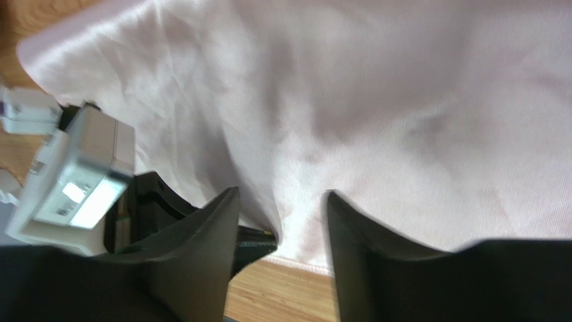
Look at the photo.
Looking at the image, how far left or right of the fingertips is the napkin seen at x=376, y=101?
5.2 centimetres right to line up with the napkin seen at x=376, y=101.
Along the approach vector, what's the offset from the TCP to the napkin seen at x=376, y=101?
Approx. 4.5 centimetres.
